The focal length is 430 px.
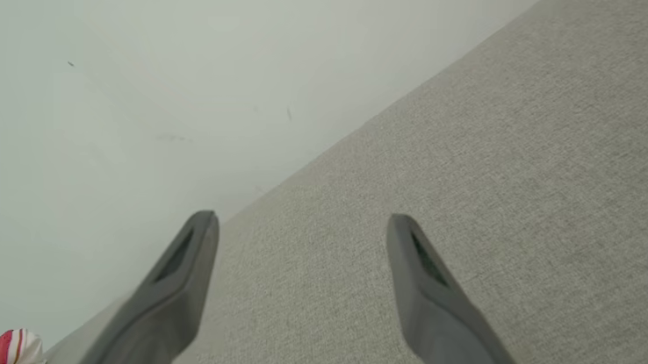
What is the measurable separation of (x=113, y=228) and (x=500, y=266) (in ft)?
2.13

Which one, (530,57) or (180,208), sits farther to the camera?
(180,208)

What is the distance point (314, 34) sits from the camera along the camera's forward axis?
0.55m

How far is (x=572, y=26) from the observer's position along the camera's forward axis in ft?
1.01

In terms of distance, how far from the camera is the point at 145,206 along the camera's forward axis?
674 millimetres

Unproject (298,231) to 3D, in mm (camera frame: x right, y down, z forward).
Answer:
(-20, 38, 335)

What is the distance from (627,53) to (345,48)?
1.195 feet

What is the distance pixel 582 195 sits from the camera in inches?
8.02

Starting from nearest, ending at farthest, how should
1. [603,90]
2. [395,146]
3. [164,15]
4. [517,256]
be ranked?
[517,256] → [603,90] → [395,146] → [164,15]

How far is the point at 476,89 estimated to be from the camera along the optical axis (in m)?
0.33

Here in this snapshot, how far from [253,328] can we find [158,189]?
43.9 centimetres

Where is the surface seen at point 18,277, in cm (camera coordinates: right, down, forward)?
(-53.9, 16.9, 73.6)

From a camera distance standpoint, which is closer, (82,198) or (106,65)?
(106,65)

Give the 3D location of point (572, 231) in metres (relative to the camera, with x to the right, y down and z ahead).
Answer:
(0.108, 0.022, 0.195)

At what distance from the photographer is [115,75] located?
1.839 feet

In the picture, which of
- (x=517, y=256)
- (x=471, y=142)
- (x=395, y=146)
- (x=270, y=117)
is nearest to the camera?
(x=517, y=256)

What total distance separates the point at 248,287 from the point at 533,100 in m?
0.23

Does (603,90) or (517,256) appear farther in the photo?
(603,90)

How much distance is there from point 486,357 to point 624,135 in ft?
0.63

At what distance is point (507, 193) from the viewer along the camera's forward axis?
0.23 metres

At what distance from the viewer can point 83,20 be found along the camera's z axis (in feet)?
1.70

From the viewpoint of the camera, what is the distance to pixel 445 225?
0.24m

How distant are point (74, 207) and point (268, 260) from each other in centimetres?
48.6
